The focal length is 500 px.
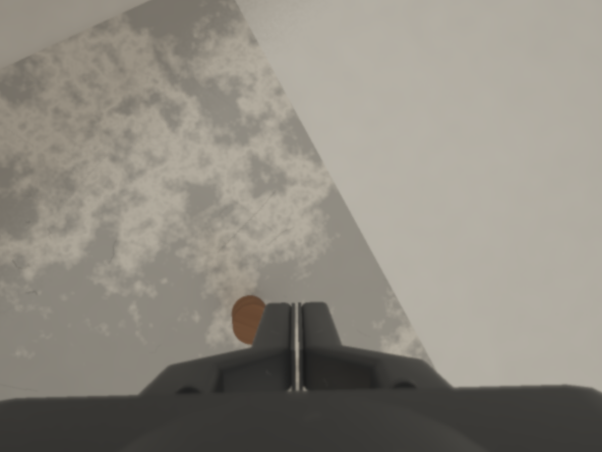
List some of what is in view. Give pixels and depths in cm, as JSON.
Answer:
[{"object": "cylinder", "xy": [246, 318], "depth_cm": 27.6}]

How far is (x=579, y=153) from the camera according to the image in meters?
0.348

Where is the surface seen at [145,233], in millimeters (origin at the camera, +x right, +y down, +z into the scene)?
(-93, 5, 303)

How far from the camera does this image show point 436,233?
0.332 metres

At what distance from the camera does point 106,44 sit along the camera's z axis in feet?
0.983

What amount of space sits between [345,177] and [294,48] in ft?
0.290

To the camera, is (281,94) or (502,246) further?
(502,246)

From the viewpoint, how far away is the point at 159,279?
0.305 metres

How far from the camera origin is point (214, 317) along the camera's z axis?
310 mm

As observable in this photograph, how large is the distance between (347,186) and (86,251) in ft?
0.536

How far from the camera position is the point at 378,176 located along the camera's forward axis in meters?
0.326

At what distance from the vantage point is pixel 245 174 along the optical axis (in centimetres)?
31.2

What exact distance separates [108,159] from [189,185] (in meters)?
0.049

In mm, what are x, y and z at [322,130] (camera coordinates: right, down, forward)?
(14, -61, 320)

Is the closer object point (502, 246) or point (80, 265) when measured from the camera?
point (80, 265)

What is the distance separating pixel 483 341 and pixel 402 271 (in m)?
0.076

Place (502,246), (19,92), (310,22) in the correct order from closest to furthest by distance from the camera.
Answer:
(19,92)
(310,22)
(502,246)

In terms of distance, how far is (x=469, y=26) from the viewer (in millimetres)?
335
